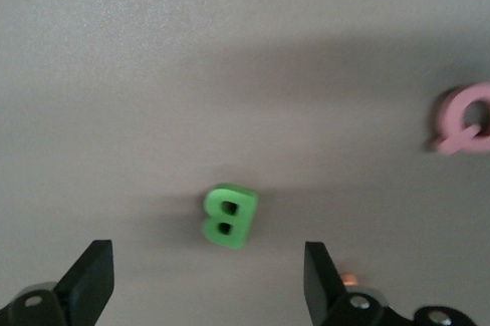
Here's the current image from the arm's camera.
<question>Looking down the gripper's axis, how far ahead of the tips is the pink letter?</question>
<answer>0.023 m</answer>
<question>Do you need to move left to be aligned with the pink letter?</question>
<answer>no</answer>
